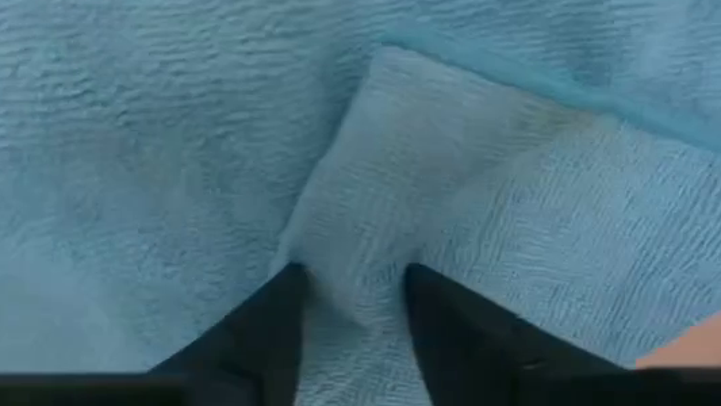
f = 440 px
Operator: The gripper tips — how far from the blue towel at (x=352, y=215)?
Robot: 0.017 metres.
